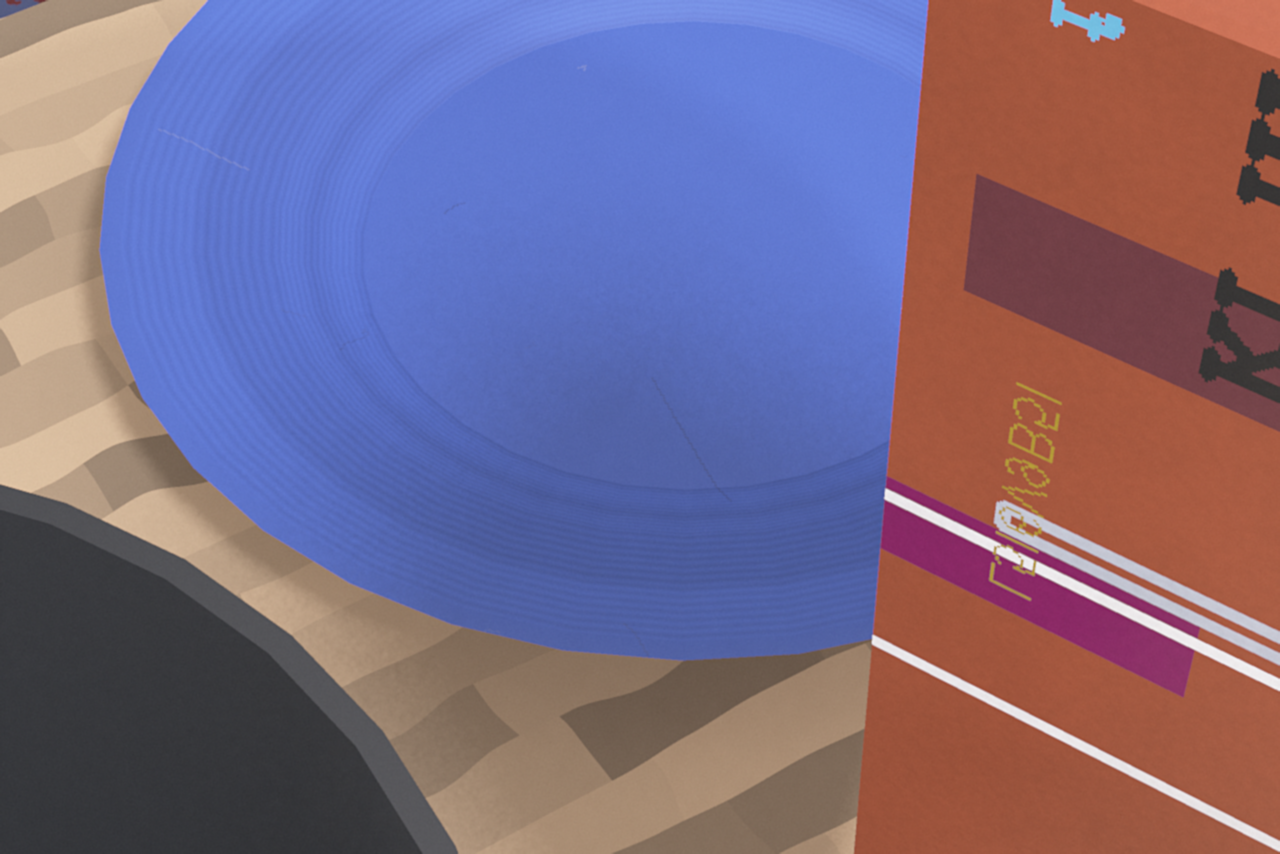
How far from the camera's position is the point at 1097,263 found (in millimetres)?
186

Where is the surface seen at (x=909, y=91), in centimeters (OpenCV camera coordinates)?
(4.4, -5.5, 45.4)

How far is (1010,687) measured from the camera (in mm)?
225

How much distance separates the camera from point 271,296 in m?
0.417

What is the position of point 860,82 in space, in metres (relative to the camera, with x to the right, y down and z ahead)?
(0.036, -0.057, 0.456)

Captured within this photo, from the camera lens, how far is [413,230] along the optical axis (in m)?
0.435

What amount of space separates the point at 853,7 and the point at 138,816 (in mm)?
208

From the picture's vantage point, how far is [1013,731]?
229mm

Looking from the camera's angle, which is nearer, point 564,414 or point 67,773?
point 67,773

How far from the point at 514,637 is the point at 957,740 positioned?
14.1 cm

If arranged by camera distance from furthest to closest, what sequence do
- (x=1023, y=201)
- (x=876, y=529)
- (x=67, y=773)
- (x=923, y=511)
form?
(x=876, y=529) → (x=67, y=773) → (x=923, y=511) → (x=1023, y=201)

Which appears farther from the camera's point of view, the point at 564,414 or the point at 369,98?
the point at 369,98

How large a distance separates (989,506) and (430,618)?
0.623 feet

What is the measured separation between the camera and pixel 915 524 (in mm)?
217

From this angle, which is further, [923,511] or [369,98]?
[369,98]

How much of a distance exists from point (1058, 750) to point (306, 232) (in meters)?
0.227

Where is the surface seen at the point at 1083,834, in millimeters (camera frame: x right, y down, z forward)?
(37, 34, 233)

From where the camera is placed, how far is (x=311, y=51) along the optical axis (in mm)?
451

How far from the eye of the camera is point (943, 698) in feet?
0.759

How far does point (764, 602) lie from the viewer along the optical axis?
37.4cm

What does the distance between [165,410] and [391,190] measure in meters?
0.064

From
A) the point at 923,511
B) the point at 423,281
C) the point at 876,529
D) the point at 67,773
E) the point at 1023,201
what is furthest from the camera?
the point at 423,281

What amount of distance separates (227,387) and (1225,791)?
0.215m
